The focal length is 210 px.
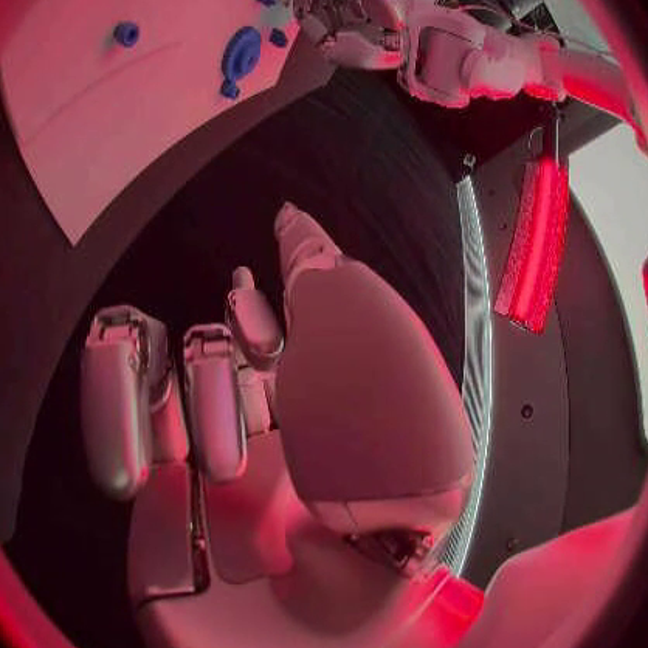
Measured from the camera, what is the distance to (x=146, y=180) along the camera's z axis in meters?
0.174

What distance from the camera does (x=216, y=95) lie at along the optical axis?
180mm

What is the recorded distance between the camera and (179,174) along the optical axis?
236 millimetres

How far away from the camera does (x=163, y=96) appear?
111 mm

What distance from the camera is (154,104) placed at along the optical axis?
0.353ft

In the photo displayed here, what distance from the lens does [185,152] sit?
219 millimetres

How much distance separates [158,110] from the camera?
0.388 feet

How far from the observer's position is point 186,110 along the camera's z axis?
0.508 feet
